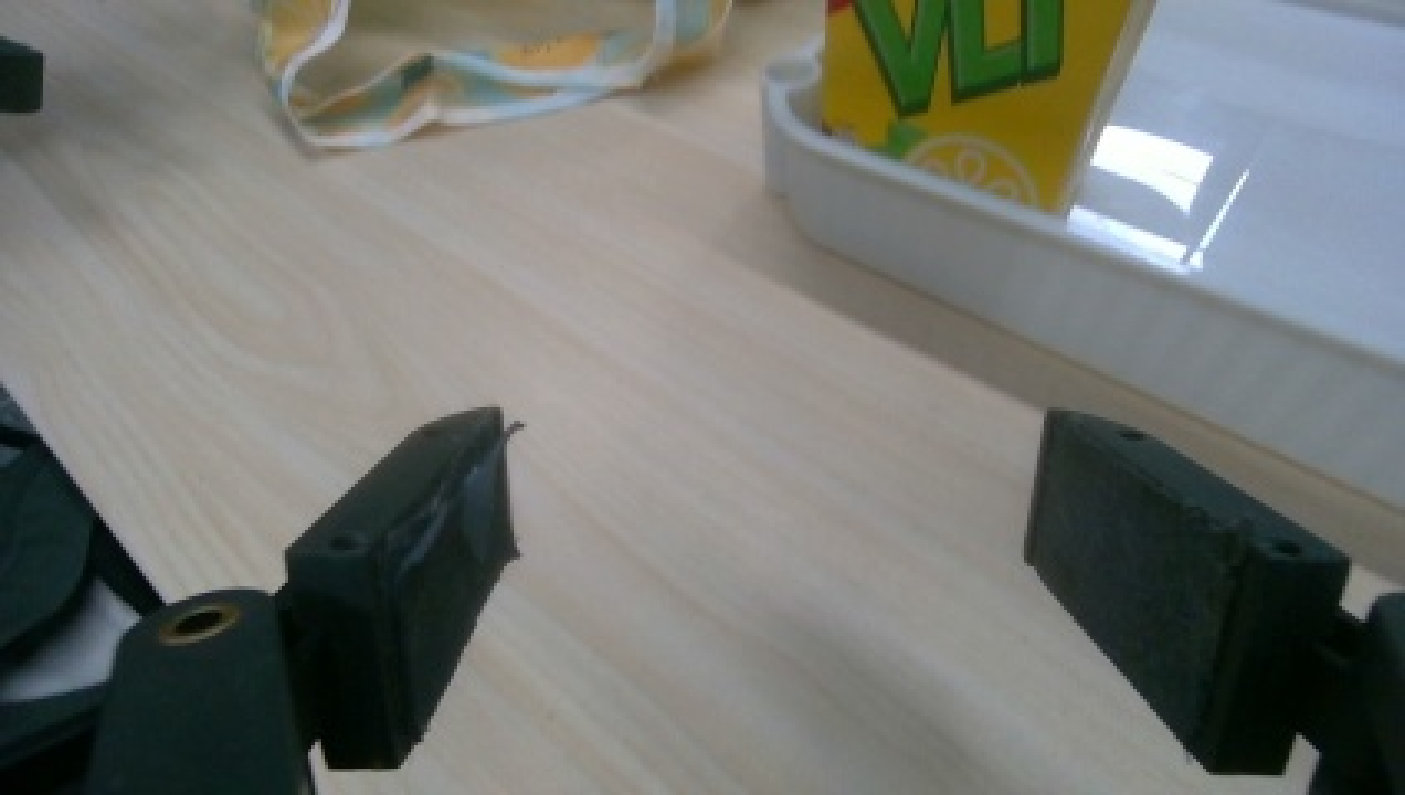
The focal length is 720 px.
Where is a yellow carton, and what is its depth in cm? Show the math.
Location: (969, 84)
Opposite edges: (823, 106), (1108, 106)
Apparent span = 1108 - 823 = 285 px
Physical span ≈ 6.5 cm
Distance = focal length × physical span / apparent span = 720 × 6.5 / 285 = 16.4 cm
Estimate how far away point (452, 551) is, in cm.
7.7
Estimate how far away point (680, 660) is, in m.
0.143
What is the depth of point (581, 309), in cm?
20.0
